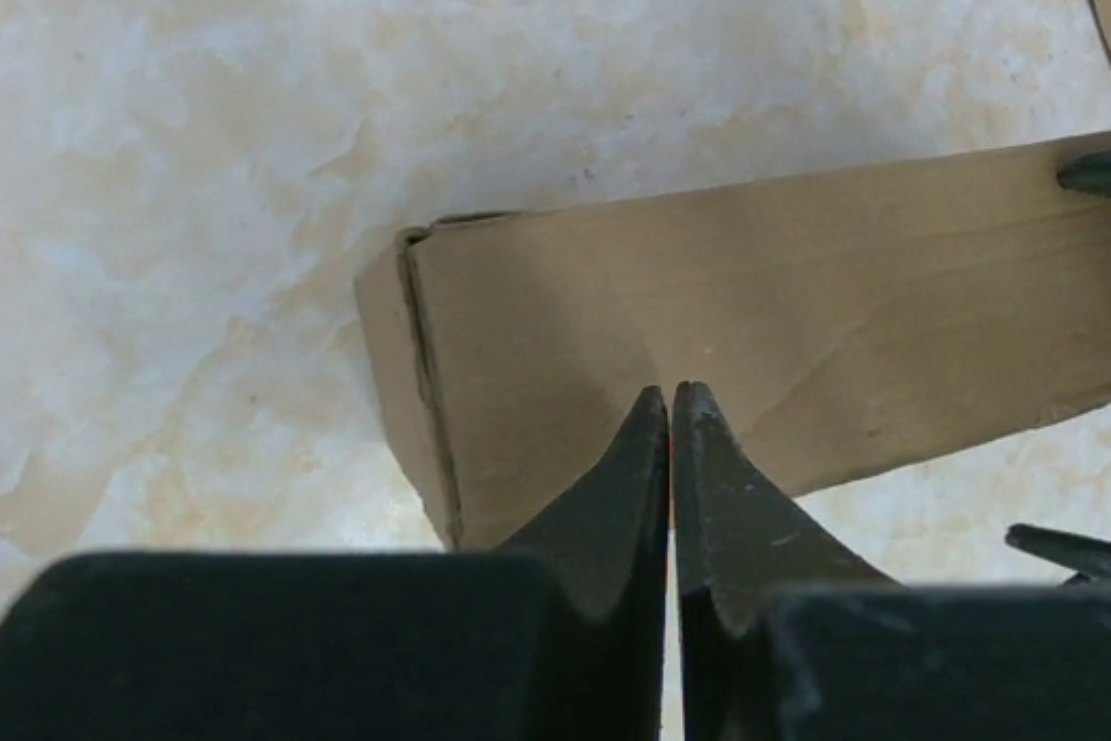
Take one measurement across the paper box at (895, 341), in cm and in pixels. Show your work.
True span ≈ 5.9 cm
Endpoints: (867, 166), (916, 462)
Span in the image = √((916 − 867)² + (462 − 166)²) = 300 px
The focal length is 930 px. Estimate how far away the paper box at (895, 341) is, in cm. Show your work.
Depth = focal length × true span / span in the image = 930 × 5.9 / 300 = 18.3 cm
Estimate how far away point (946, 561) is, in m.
0.409
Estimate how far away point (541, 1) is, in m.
0.352
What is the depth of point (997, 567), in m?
0.419
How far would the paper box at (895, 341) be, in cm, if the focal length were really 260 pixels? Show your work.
Depth = focal length × true span / span in the image = 260 × 5.9 / 300 = 5.1 cm
